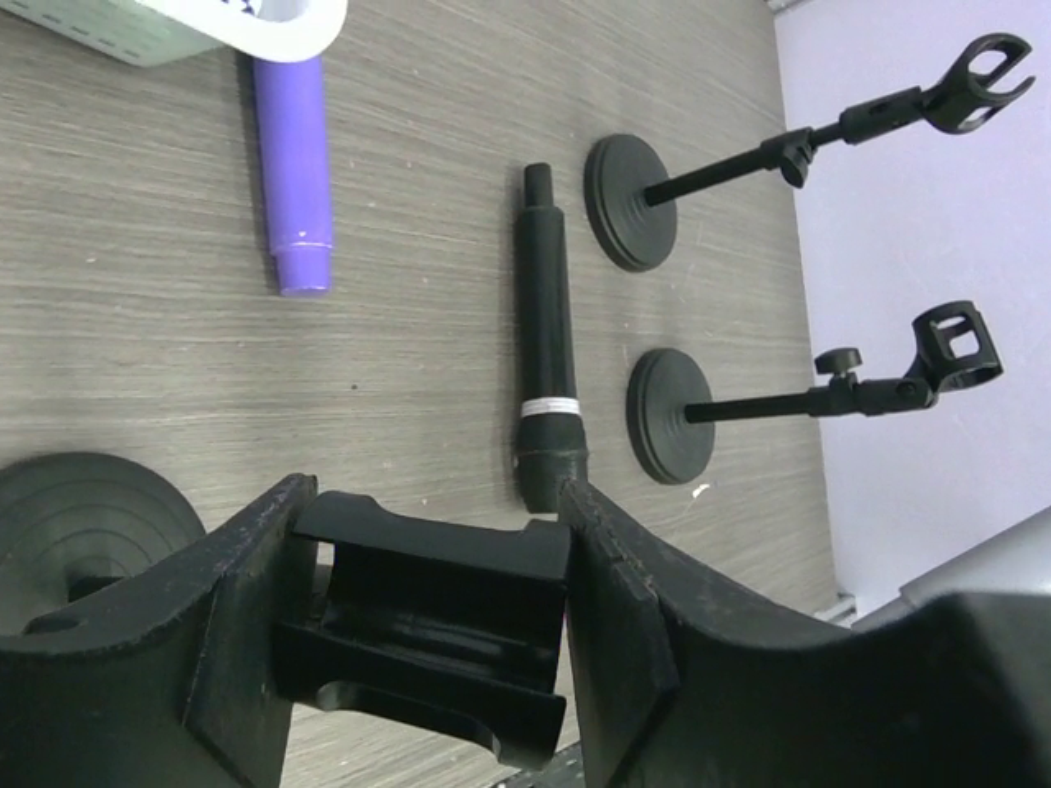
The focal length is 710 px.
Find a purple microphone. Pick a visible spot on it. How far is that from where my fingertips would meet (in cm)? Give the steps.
Where the fingertips would meet: at (431, 483), depth ≈ 14.9 cm
Purple microphone: at (291, 99), depth ≈ 34.0 cm
Ahead = object depth − fingertip depth = 34.0 − 14.9 = 19.1 cm
Right of the fingertips ≈ -7.0 cm
Down from the fingertips ≈ -16.2 cm
Distance = √(ahead² + right² + down²) = √(19.1² + (-7.0)² + (-16.2)²) = 26.0 cm
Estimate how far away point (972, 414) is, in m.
0.724
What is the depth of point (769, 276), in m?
0.754
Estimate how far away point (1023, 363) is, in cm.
69.2
